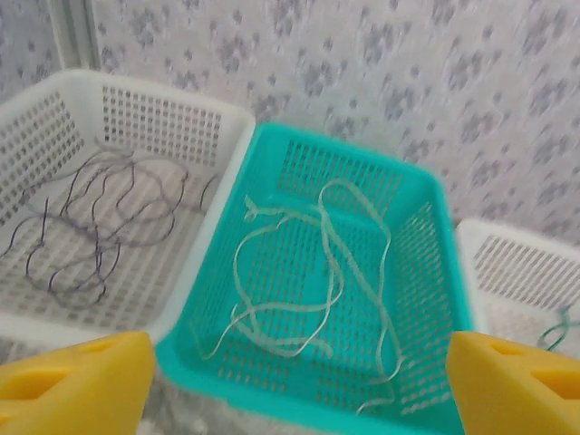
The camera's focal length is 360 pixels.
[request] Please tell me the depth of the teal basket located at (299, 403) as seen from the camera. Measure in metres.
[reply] About 0.244 metres from the camera.
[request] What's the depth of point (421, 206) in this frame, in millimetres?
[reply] 477 millimetres.
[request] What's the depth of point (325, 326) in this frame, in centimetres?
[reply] 40.4 centimetres.
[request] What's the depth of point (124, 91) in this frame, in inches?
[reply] About 18.5 inches from the camera.
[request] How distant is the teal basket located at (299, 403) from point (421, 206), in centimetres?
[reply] Approximately 32.1 centimetres.
